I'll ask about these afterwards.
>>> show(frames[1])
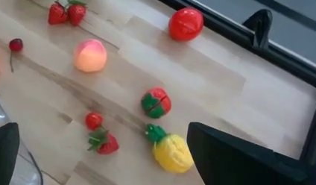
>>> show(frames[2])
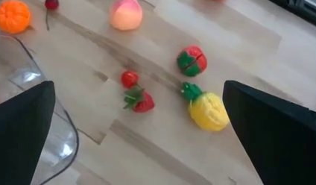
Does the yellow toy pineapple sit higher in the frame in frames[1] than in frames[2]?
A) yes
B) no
B
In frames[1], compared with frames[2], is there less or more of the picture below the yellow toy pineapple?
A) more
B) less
B
